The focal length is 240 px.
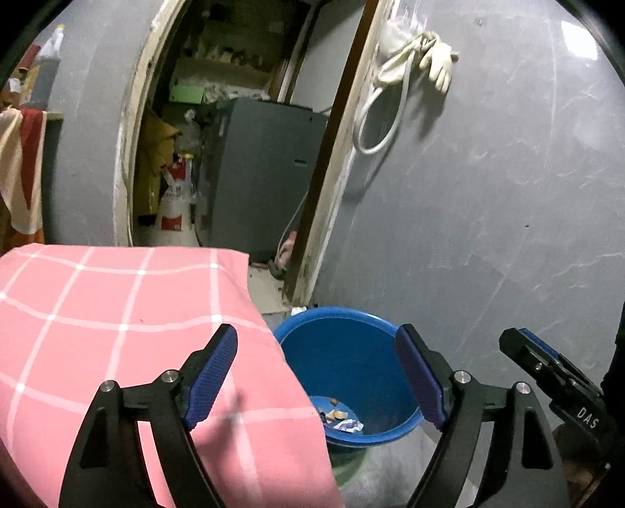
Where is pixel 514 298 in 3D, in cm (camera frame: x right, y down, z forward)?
(49.1, 8.6, 43.1)

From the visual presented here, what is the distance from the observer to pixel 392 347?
0.41m

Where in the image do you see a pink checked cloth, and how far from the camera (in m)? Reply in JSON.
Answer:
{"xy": [117, 313], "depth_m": 0.187}

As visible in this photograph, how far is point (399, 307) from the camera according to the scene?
2.472ft

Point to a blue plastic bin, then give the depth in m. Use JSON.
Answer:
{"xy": [344, 360], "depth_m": 0.473}

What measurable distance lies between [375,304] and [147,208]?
4.862 ft

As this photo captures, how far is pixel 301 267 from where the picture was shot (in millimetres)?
1002

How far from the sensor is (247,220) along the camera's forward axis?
3.666 ft

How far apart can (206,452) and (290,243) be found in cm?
114.6

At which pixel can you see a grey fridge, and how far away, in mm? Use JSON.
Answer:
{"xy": [266, 176], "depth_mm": 1050}

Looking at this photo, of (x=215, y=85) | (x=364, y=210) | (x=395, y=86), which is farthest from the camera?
(x=215, y=85)

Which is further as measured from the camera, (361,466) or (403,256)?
(403,256)

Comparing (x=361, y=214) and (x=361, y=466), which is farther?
(x=361, y=214)

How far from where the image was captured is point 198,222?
1318mm

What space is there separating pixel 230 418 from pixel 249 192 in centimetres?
103.3

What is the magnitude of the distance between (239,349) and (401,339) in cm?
14.5

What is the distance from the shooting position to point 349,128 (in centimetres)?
74.2

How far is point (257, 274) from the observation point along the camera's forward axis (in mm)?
1245

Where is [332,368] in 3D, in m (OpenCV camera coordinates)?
(0.039, 0.229, 0.488)

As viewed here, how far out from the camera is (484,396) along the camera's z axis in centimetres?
5.5
